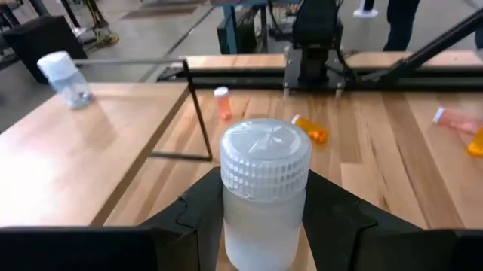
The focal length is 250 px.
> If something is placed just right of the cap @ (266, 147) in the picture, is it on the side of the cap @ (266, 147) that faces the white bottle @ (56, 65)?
No.
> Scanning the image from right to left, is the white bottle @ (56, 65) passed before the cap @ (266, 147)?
No.
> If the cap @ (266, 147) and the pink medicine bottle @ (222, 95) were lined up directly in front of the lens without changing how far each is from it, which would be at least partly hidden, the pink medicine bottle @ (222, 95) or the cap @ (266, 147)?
The pink medicine bottle.
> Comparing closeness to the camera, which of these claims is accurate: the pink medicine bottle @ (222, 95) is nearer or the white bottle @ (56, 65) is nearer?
The white bottle is nearer.
